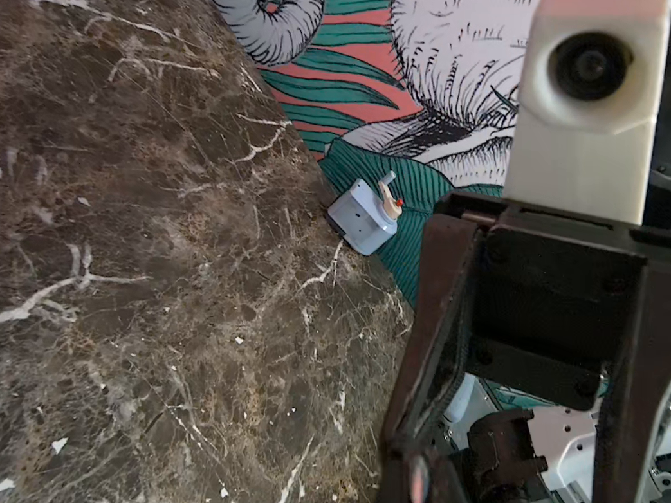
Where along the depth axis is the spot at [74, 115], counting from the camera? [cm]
39.6 cm, roughly.
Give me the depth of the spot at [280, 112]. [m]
It's about 0.658 m away.
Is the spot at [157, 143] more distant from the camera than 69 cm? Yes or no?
no
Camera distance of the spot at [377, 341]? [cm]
57.5 cm or so.
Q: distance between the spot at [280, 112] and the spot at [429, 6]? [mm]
It comes to 263 mm.
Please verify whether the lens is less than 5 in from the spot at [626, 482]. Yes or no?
yes
